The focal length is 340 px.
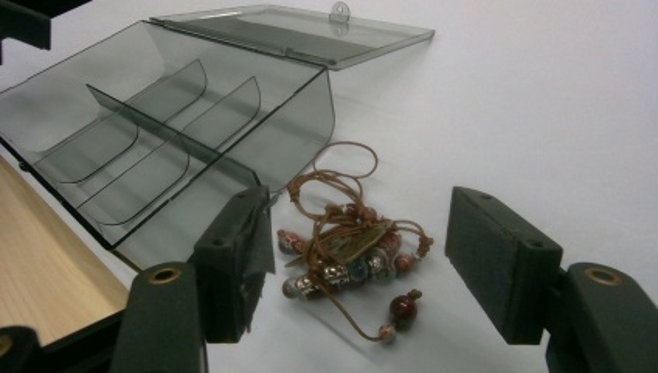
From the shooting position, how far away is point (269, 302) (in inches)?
5.38

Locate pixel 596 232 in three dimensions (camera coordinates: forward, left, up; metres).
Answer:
(0.136, -0.109, -0.019)

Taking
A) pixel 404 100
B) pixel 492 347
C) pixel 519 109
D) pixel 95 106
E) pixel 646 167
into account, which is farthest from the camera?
pixel 95 106

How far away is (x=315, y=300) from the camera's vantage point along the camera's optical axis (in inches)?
5.29

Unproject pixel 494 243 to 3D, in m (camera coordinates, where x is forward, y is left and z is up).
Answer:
(0.070, -0.035, -0.012)

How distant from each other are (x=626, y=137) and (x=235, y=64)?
0.720 feet

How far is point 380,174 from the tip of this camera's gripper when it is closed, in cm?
6.6

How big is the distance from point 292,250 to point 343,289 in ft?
0.089

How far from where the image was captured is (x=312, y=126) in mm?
173

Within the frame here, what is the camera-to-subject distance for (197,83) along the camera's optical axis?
0.241 meters

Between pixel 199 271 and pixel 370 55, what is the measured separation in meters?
0.167

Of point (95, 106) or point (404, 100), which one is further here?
point (95, 106)

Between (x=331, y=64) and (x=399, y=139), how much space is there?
0.055 metres

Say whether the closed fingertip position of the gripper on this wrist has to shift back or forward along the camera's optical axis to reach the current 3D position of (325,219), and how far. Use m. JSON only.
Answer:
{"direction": "forward", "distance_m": 0.023}

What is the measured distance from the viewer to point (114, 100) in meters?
0.217

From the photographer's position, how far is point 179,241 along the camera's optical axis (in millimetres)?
133

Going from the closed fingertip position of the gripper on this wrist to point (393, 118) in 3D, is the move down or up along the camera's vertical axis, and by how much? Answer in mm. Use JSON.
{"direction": "up", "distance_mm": 47}

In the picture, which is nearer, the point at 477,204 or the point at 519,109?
the point at 477,204

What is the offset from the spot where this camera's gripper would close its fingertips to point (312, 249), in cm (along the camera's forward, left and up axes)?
(1.8, 1.5, -1.8)

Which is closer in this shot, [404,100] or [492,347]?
[492,347]

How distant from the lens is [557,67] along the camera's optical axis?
8.26 inches

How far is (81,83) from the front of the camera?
235 mm

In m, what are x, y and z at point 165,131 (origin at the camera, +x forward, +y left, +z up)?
(0.192, 0.093, 0.031)

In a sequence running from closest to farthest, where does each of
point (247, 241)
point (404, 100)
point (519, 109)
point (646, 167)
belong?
point (247, 241) < point (646, 167) < point (519, 109) < point (404, 100)

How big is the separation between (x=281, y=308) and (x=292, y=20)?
26.8 centimetres

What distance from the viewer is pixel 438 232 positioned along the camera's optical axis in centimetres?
14.7
